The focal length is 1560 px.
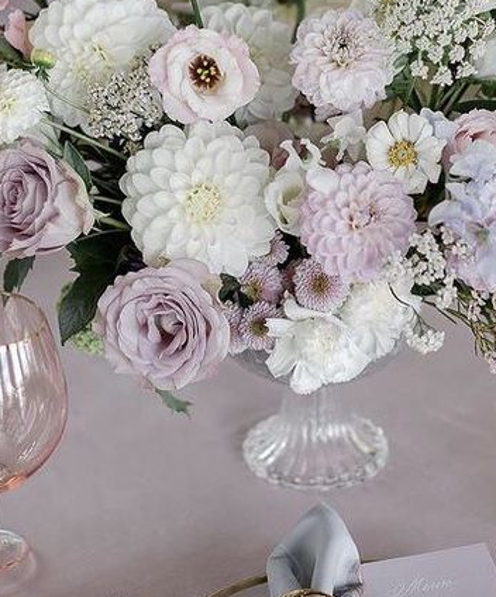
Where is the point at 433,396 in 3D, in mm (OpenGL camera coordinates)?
(165, -87, -1381)

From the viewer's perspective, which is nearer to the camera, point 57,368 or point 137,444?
point 57,368

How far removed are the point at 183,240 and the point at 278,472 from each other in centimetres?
30

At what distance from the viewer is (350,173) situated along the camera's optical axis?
1.03 metres

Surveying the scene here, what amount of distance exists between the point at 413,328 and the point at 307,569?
0.19 m

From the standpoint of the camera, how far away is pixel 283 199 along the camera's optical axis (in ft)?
3.46

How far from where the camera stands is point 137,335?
1026 mm

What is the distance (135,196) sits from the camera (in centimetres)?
106

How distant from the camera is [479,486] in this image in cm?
124

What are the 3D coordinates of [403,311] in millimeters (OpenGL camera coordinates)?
(110, -9, -1094)

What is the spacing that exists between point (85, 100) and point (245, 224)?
0.47 ft

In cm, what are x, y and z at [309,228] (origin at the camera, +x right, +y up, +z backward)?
(4, 5, -103)

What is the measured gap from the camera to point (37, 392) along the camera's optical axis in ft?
3.44

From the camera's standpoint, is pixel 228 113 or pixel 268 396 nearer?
pixel 228 113

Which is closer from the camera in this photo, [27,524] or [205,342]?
[205,342]

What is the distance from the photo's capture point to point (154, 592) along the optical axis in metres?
1.14

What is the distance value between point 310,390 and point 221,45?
0.84ft

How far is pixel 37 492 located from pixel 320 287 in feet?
1.11

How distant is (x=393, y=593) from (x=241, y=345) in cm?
20

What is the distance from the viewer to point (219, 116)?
1.04m

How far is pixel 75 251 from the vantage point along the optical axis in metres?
1.13
